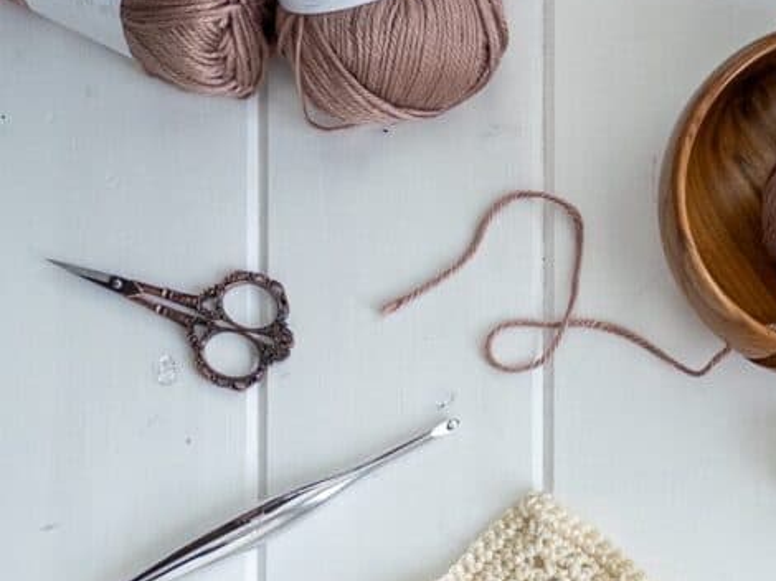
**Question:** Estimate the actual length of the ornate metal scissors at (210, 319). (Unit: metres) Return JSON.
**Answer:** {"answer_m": 0.101}

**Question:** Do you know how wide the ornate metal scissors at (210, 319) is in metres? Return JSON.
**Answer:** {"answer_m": 0.039}

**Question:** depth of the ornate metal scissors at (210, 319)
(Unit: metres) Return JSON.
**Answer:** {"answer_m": 1.000}

